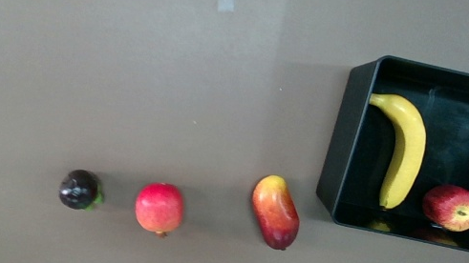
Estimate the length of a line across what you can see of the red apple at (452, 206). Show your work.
True size ≈ 6.4 cm
Edge pixels: (441, 225), (463, 189)
Apparent size = sqrt((463 - 441)^2 + (225 - 189)^2) = 42 px
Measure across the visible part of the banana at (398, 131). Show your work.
True size ≈ 16.3 cm
Edge pixels: (395, 94), (405, 197)
Apparent size = sqrt((405 - 395)^2 + (197 - 94)^2) = 103 px
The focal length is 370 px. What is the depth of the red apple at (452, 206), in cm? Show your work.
Distance = focal length * true size / apparent size = 370 * 6.4 / 42 = 56.4 cm
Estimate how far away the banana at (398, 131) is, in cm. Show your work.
Distance = focal length * true size / apparent size = 370 * 16.3 / 103 = 58.6 cm
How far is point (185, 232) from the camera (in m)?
0.630
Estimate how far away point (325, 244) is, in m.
0.631
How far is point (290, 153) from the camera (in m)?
0.605
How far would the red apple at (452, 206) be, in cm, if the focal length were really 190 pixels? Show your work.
Distance = focal length * true size / apparent size = 190 * 6.4 / 42 = 29.0 cm
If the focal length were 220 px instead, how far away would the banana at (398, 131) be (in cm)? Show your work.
Distance = focal length * true size / apparent size = 220 * 16.3 / 103 = 34.8 cm
